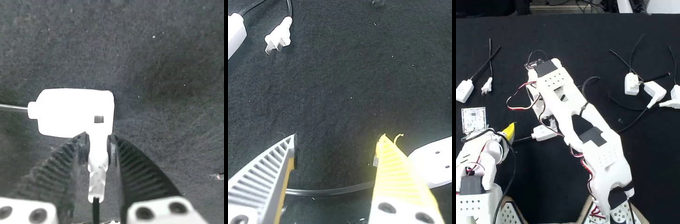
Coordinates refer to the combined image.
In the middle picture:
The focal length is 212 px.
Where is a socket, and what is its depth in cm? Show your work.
Pixel: (444, 158)
Opposite edges: (437, 140), (451, 182)
Apparent size = sqrt((451 - 437)^2 + (182 - 140)^2) = 44 px
Real size: about 3.2 cm
Distance from the camera = focal length * real size / apparent size = 212 * 3.2 / 44 = 15.4 cm
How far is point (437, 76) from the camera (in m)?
0.22
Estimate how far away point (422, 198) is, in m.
0.08
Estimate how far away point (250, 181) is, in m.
0.09
